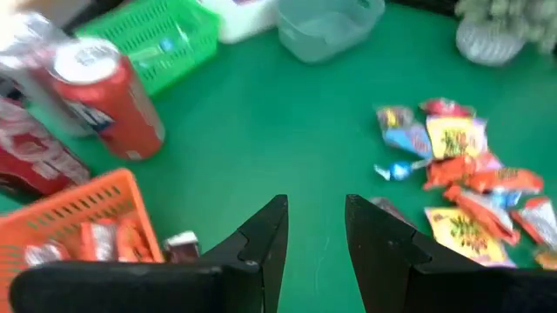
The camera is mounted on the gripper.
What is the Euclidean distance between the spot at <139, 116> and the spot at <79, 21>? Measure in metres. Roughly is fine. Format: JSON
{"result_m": 0.28}

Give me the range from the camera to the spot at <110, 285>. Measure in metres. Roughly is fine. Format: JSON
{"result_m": 0.04}

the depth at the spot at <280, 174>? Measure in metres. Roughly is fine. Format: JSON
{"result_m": 0.33}

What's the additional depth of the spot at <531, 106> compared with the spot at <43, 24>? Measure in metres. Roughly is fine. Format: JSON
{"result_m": 0.15}

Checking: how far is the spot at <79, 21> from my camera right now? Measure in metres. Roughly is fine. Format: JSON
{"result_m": 0.43}

